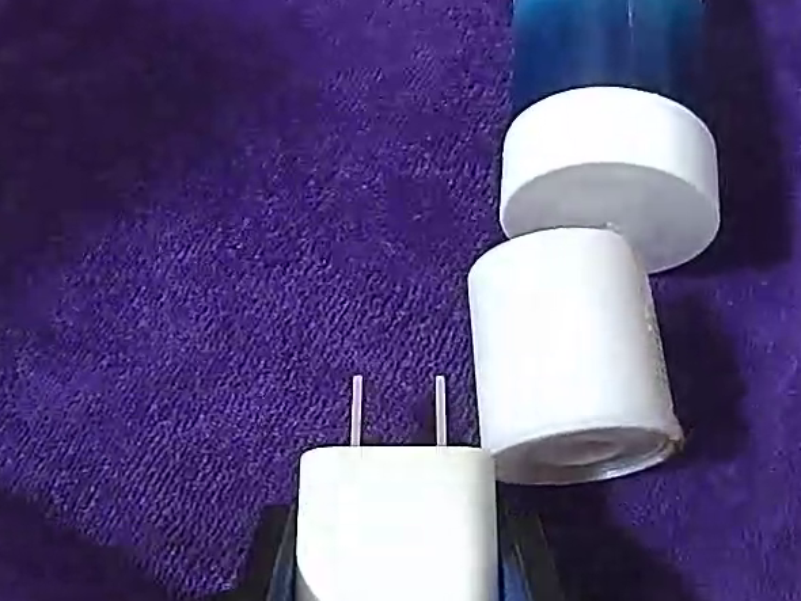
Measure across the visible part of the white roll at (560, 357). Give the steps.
Physical span: about 2.7 cm
Opposite edges: (474, 377), (658, 336)
Span in the image = sqrt((658 - 474)^2 + (377 - 336)^2) = 189 px
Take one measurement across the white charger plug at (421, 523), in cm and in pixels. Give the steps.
Physical span: about 2.6 cm
Opposite edges: (296, 523), (496, 523)
Span in the image = 496 - 296 = 200 px
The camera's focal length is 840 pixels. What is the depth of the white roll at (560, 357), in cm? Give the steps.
Depth = focal length * physical span / span in the image = 840 * 2.7 / 189 = 12.0 cm
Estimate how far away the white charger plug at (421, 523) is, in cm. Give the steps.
Depth = focal length * physical span / span in the image = 840 * 2.6 / 200 = 10.9 cm
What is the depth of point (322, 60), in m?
0.174
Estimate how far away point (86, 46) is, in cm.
18.5
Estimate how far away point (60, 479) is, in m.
0.139
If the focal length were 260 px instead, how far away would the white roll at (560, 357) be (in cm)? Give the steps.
Depth = focal length * physical span / span in the image = 260 * 2.7 / 189 = 3.7 cm
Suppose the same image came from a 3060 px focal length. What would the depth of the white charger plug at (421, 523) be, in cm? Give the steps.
Depth = focal length * physical span / span in the image = 3060 * 2.6 / 200 = 39.8 cm
